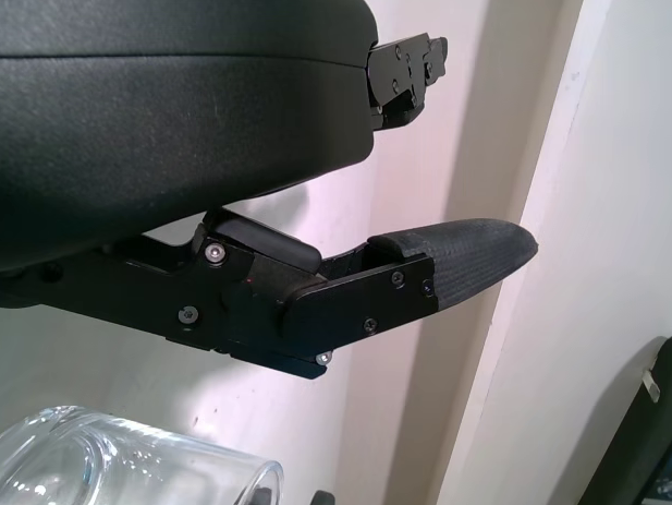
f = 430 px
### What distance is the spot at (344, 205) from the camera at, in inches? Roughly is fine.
Roughly 18 in.

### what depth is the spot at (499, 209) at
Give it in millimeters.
About 577 mm from the camera.

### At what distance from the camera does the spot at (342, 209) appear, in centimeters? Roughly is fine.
45 cm, roughly.

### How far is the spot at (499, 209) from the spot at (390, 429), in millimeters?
The distance is about 450 mm.

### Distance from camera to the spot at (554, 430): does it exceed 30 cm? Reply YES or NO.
YES

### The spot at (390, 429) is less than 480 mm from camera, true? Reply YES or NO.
NO

